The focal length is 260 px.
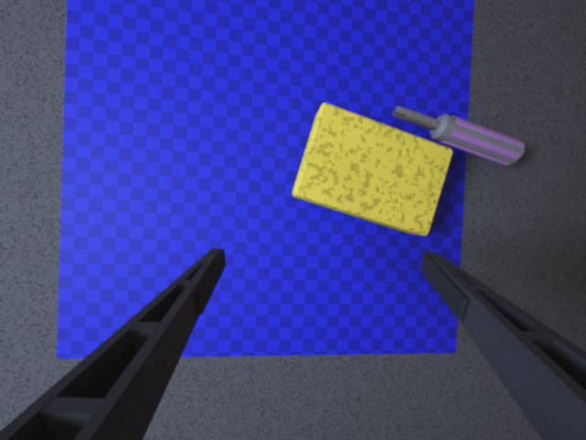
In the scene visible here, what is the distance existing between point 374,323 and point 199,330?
5.62 inches

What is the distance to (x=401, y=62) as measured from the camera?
21.9cm

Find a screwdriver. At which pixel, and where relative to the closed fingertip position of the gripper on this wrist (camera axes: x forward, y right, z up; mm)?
(466, 136), offset (92, 123, 82)

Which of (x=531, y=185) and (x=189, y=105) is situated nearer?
(x=189, y=105)

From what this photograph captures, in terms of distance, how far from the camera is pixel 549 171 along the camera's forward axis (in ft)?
0.77

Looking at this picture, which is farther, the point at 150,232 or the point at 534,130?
the point at 534,130

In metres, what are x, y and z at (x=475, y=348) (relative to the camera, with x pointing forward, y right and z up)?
(0.231, 0.162, -0.114)

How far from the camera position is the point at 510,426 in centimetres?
23.7

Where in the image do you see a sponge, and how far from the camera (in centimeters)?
(372, 170), 18.8 centimeters

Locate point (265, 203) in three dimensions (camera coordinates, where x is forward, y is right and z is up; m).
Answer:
(0.209, -0.022, 0.013)

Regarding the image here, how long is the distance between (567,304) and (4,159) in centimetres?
47.9

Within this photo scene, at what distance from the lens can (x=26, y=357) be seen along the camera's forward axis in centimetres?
19.3

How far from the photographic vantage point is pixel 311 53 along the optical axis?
21.1cm

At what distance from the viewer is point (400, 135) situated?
7.47 inches

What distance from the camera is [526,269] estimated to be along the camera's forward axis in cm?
23.5

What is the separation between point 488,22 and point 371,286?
0.25 m

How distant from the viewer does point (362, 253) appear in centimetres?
21.8

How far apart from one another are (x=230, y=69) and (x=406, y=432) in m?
0.34

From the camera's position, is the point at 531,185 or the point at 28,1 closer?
the point at 28,1
